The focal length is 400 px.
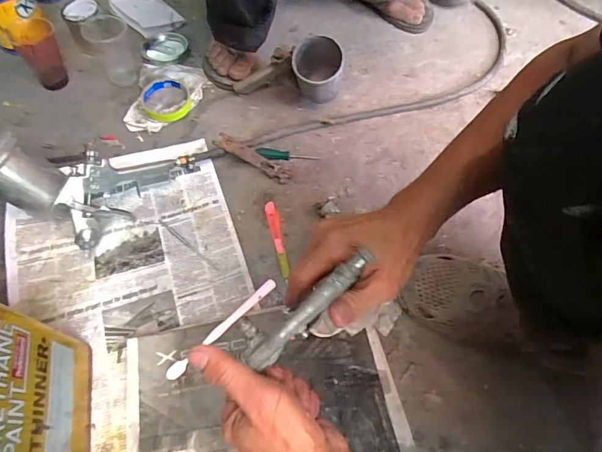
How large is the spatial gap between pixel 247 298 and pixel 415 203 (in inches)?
11.92

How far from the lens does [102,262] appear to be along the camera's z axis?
597 mm

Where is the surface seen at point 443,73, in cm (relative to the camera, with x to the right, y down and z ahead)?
(30.1, -32.2, 85.5)

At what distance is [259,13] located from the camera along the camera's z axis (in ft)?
2.26

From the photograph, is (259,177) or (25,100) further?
(25,100)

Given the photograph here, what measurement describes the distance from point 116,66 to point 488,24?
82.7 centimetres

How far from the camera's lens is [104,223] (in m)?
0.62

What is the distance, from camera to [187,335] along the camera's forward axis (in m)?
0.55

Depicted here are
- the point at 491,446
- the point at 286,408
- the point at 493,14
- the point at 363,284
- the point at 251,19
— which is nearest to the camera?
the point at 286,408

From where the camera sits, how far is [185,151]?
72.9 cm

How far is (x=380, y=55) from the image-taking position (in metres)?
0.88

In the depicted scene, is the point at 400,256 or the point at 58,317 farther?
the point at 58,317

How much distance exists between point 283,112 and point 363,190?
9.37 inches

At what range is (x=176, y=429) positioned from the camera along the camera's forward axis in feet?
1.59

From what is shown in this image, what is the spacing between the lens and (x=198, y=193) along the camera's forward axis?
0.67m

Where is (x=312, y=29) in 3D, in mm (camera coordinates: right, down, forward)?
(27, -445, 916)

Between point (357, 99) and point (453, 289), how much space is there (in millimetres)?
436

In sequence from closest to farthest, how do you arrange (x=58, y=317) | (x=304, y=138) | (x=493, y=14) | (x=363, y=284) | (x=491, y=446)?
(x=363, y=284)
(x=491, y=446)
(x=58, y=317)
(x=304, y=138)
(x=493, y=14)

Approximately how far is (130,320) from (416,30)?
33.55 inches

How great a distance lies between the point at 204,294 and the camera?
580 mm

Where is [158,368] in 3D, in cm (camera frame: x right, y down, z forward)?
(-18.4, 18.4, 52.2)

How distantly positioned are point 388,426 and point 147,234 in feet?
1.43

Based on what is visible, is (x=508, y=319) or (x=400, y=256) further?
(x=508, y=319)
